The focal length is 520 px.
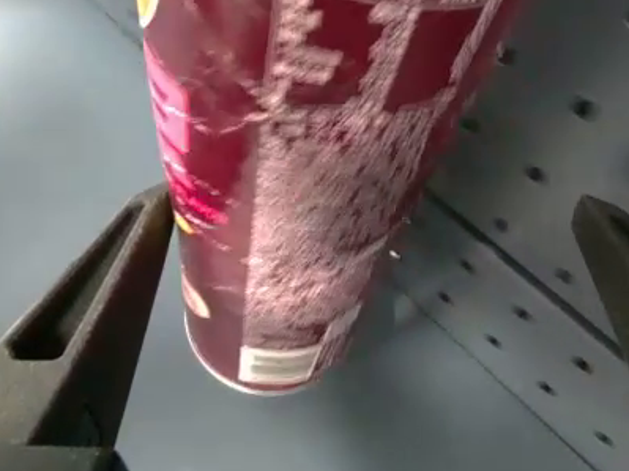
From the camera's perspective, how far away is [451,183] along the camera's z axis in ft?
0.514

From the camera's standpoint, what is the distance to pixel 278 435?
0.642 ft

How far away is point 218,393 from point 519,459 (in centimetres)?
11.7

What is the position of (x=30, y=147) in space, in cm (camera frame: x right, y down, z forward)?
(-13.9, -4.3, 26.1)

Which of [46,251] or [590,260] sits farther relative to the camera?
[46,251]

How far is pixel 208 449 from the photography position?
19.1 centimetres

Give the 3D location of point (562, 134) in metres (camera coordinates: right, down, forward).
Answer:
(0.057, -0.023, 0.116)

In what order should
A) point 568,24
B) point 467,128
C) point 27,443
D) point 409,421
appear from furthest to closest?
point 409,421, point 467,128, point 568,24, point 27,443

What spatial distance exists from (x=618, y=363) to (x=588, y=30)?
95 mm

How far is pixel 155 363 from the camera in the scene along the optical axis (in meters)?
0.207

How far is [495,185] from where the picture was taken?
0.141 metres

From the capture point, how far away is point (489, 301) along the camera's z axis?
0.573 feet

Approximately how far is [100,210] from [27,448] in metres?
0.192

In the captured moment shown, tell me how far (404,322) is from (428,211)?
0.064 meters

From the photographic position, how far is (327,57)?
71mm

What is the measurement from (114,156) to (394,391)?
6.90 inches

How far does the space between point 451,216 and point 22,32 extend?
283 millimetres

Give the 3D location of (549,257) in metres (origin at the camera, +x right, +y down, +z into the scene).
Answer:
(0.065, 0.006, 0.140)

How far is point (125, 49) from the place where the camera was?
0.309 metres

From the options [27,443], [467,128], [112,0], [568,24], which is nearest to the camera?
[27,443]

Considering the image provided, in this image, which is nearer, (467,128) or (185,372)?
(467,128)

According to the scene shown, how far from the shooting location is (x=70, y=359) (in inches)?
3.01
